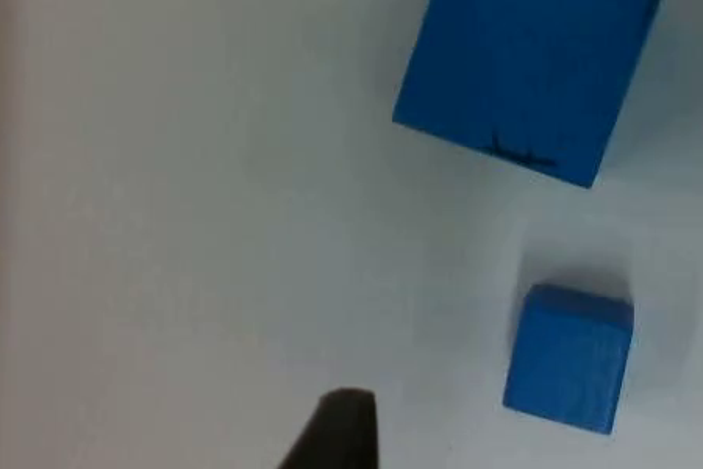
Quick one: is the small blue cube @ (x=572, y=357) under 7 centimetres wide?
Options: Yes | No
Yes
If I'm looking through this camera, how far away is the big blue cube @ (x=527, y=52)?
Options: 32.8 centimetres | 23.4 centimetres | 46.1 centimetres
23.4 centimetres
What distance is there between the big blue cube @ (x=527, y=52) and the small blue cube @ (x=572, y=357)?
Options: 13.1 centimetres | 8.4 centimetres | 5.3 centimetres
8.4 centimetres
